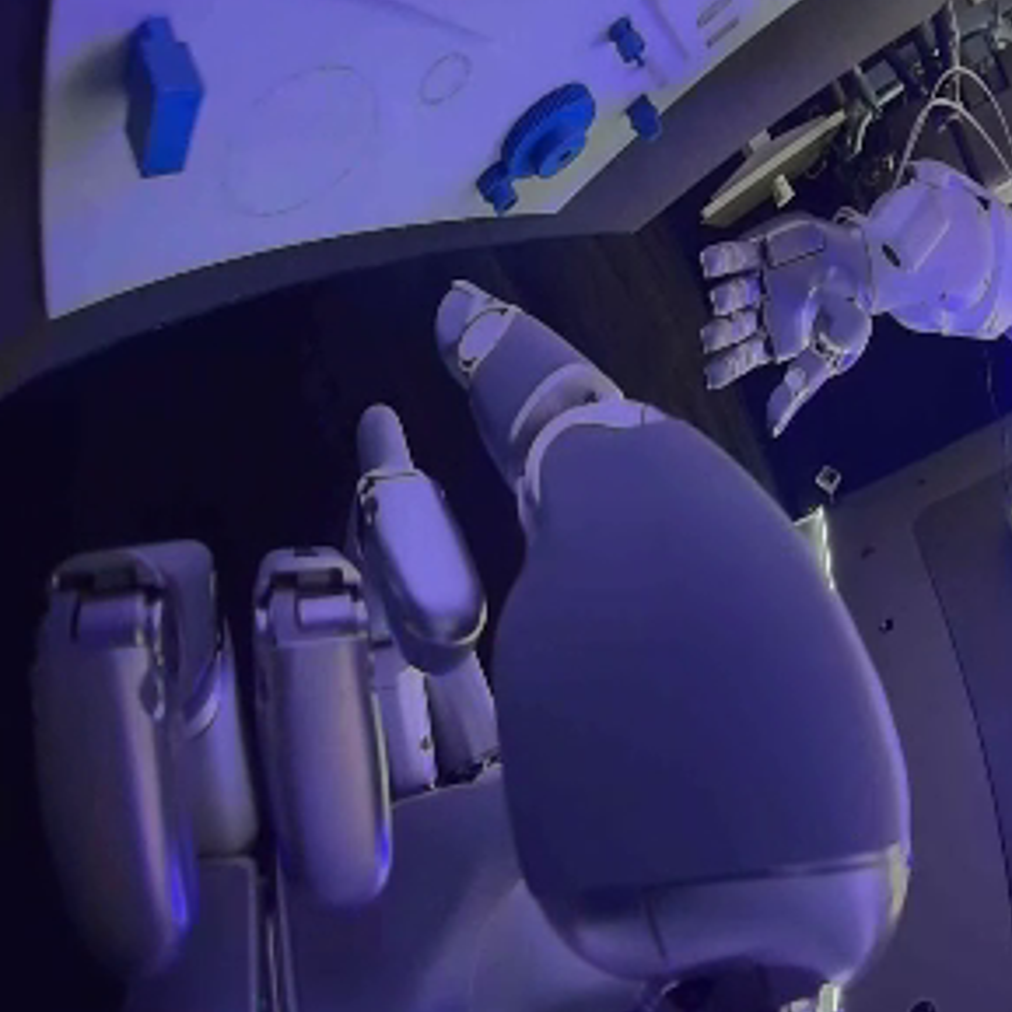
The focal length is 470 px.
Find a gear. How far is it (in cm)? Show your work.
Pixel: (541, 134)
Endpoints: (510, 174), (589, 94)
Size in pixels = sqrt((589 - 510)^2 + (174 - 94)^2) = 112 px
Real size: about 5.8 cm
Depth = focal length * real size / size in pixels = 470 * 5.8 / 112 = 24.3 cm
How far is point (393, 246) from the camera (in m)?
0.276
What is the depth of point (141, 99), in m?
0.068
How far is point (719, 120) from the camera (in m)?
0.427
